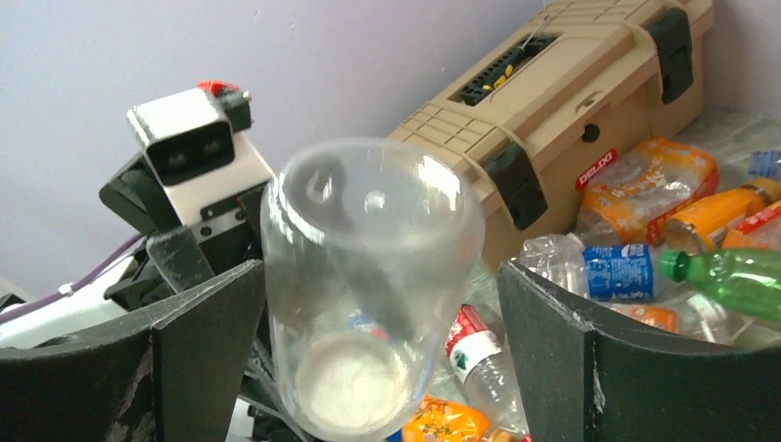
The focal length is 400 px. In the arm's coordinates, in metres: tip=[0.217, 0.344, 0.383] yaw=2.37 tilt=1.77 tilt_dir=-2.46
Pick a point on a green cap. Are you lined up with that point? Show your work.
Green cap: pixel (673, 260)
Going straight down, the gripper lands at: (382, 269)
Error right in the image ≈ 0.155 m
Error up in the image ≈ 0.184 m
Image right, in the arm's axes = (cos(yaw), sin(yaw)) = (cos(2.37), sin(2.37)) = (-0.717, 0.697)
Image up, in the arm's axes = (-sin(yaw), cos(yaw)) = (-0.697, -0.717)
Move = error right · image right + error up · image up = 0.155 · (-0.717, 0.697) + 0.184 · (-0.697, -0.717) = (-0.239, -0.024) m
Goal = tip + move = (0.217, 0.344) + (-0.239, -0.024) = (-0.022, 0.320) m
Distance to move = √((-0.239)² + (-0.024)²) = 0.240 m
Lined up (within 0.02 m)? 0.240 ≥ 0.02, so no
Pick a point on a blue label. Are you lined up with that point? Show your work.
Blue label: pixel (619, 264)
Going straight down, the gripper lands at: (382, 269)
Error right in the image ≈ 0.112 m
Error up in the image ≈ 0.218 m
Image right, in the arm's axes = (cos(yaw), sin(yaw)) = (cos(2.37), sin(2.37)) = (-0.717, 0.697)
Image up, in the arm's axes = (-sin(yaw), cos(yaw)) = (-0.697, -0.717)
Move = error right · image right + error up · image up = 0.112 · (-0.717, 0.697) + 0.218 · (-0.697, -0.717) = (-0.232, -0.078) m
Goal = tip + move = (0.217, 0.344) + (-0.232, -0.078) = (-0.015, 0.266) m
Distance to move = √((-0.232)² + (-0.078)²) = 0.245 m
Lined up (within 0.02 m)? 0.245 ≥ 0.02, so no
